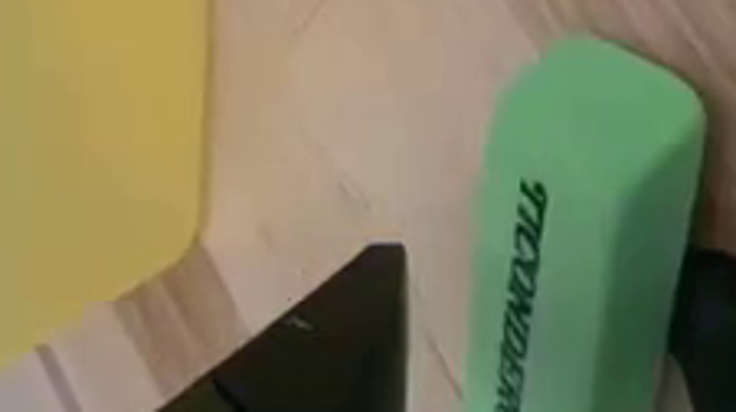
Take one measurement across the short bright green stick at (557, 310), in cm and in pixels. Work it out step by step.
Actual size ≈ 1.8 cm
Opposite edges: (471, 294), (667, 331)
Size in the image = √((667 - 471)² + (331 - 294)²) = 199 px
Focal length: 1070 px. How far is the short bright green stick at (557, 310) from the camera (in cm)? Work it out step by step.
Distance = focal length · actual size / size in the image = 1070 · 1.8 / 199 = 9.7 cm
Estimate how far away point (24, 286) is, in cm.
16.1
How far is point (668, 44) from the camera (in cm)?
9.5
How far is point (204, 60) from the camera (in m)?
0.151
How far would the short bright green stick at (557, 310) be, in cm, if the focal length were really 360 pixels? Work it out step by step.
Distance = focal length · actual size / size in the image = 360 · 1.8 / 199 = 3.3 cm
